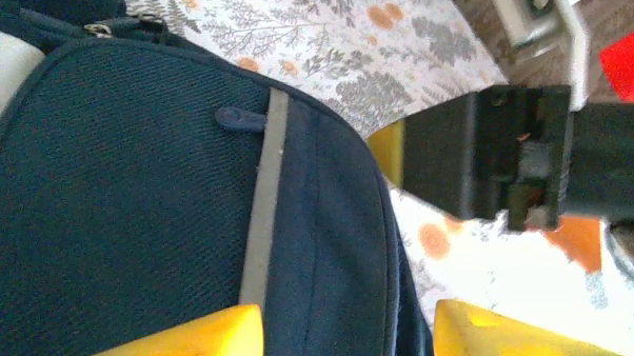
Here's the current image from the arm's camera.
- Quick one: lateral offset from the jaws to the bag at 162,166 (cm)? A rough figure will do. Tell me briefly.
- For the bag at 162,166: 8 cm left.
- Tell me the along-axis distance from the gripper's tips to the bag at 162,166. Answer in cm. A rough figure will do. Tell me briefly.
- 9 cm or so.
